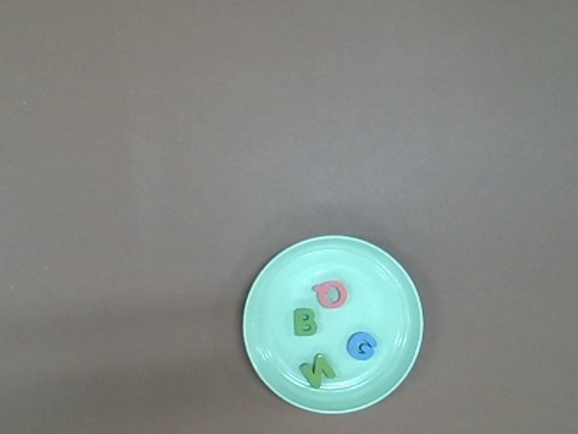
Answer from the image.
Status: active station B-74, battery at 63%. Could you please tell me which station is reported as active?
The active station is B-74.
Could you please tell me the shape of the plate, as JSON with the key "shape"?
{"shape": "round"}
Report the depth value at the point at (38, 133). Report lengths in millimetres.
626 millimetres
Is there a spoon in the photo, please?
No, there isn't.
Compute the depth of the point at (157, 404) in camera coordinates. Report lengths in millimetres.
626 millimetres
Is the point at (6, 91) more distant from the camera than 1000 millimetres? Yes or no?
no
What's the range from the camera to the pale green plate located at (276, 286) in millimetres?
628 millimetres
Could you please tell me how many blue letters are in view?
There is one blue letter.
